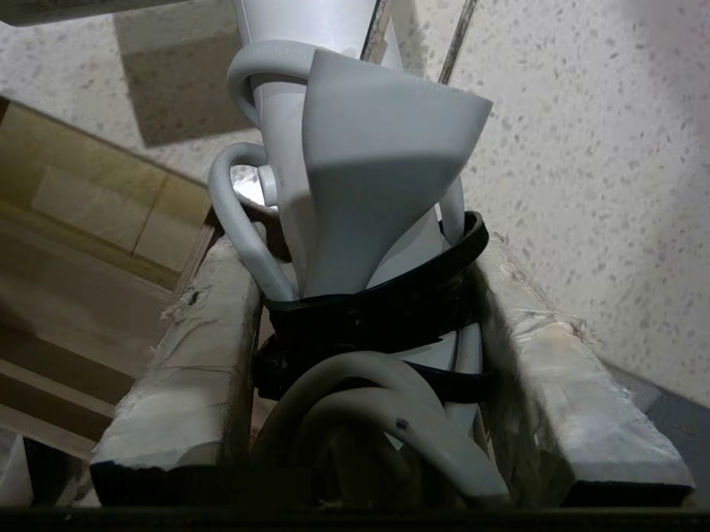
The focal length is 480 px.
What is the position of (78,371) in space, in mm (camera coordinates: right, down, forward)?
(-432, 166, 713)

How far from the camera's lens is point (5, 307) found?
2.368ft

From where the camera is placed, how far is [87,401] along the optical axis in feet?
2.168

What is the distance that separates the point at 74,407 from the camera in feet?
2.107

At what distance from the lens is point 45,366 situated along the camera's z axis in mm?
689

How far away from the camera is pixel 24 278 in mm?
724

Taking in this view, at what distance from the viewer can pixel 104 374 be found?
731mm

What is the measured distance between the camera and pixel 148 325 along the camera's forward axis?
749 mm

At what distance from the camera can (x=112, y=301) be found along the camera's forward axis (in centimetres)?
74.1

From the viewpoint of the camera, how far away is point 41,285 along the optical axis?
0.728 meters
